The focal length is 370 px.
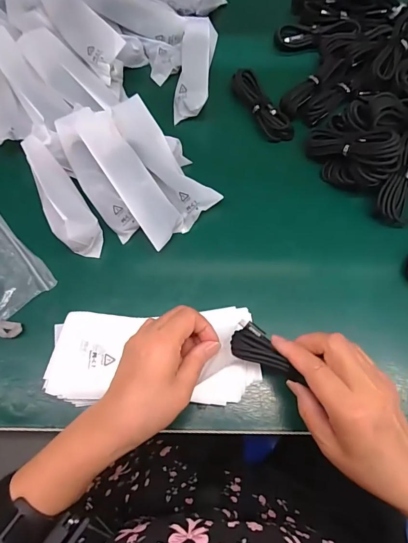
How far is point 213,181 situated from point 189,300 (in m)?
0.156

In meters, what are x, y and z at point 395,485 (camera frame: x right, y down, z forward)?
(0.135, 0.152, 0.258)

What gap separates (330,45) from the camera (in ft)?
1.542

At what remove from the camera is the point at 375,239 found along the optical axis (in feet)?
1.373

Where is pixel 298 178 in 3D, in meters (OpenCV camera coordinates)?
(0.116, -0.114, 0.447)

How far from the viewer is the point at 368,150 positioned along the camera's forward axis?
0.386m

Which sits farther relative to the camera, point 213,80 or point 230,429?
point 213,80

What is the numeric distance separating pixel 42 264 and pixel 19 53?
25.0 centimetres

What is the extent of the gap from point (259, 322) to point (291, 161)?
20.9 centimetres

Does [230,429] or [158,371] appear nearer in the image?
[158,371]

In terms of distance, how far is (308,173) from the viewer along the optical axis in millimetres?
447

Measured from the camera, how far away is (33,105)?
0.439m

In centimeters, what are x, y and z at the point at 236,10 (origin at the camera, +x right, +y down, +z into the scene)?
(4.7, -37.9, 53.1)

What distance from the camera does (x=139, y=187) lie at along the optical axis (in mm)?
398

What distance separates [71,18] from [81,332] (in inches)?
15.30

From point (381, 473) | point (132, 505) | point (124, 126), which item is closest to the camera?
point (381, 473)

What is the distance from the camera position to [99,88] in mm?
452

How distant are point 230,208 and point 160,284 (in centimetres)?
12.7

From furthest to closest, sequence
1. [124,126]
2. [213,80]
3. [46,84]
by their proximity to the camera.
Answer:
[213,80] > [46,84] > [124,126]

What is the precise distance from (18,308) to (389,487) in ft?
1.243

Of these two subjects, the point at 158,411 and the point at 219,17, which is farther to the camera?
the point at 219,17

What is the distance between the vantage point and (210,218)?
1.426 ft

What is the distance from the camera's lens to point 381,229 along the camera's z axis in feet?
1.378
